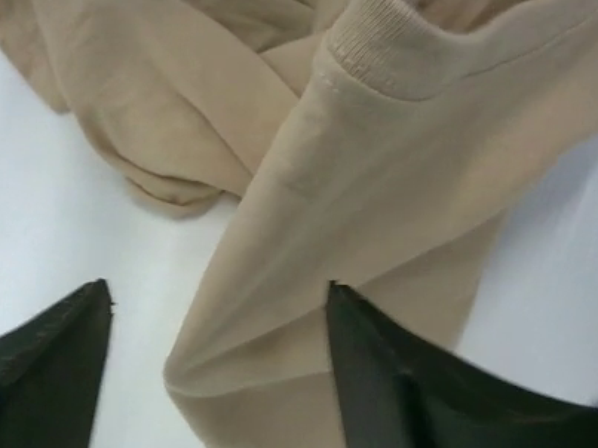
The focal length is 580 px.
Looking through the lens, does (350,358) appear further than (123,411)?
No

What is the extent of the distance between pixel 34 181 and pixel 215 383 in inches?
9.23

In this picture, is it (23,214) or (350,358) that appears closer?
(350,358)

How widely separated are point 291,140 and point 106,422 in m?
0.270

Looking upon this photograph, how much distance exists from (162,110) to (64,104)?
0.102 m

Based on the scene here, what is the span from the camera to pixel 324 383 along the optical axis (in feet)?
0.983

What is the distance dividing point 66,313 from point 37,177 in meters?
0.284

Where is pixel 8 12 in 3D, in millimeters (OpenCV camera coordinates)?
(-188, -137, 359)

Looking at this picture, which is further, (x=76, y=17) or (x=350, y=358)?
(x=76, y=17)

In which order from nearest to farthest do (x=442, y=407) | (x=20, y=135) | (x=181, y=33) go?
(x=442, y=407)
(x=181, y=33)
(x=20, y=135)

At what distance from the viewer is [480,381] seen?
0.282 feet

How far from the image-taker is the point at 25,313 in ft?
1.191

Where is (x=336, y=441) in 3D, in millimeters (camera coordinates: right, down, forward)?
(19, 116, 312)

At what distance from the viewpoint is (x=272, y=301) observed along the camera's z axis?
0.611ft

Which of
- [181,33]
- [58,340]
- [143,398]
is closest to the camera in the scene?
[58,340]

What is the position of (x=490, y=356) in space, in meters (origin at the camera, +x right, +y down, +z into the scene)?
(0.098, 0.069, 0.311)

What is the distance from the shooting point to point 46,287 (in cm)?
36.1

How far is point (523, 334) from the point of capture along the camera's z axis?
309mm

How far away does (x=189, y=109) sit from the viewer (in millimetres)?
303

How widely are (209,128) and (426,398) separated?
24.8 centimetres

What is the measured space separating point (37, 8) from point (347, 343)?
0.318 metres

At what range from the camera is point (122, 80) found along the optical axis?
299mm

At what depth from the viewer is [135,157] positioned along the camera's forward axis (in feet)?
1.009
